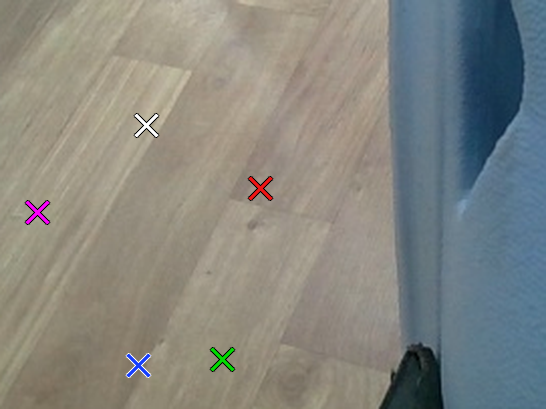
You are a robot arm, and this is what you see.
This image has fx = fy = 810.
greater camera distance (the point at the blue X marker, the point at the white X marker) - the point at the white X marker
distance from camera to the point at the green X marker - 70.1 cm
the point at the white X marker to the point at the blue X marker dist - 27.9 cm
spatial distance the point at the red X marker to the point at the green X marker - 17.7 cm
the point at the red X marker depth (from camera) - 79.2 cm
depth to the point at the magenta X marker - 86.5 cm
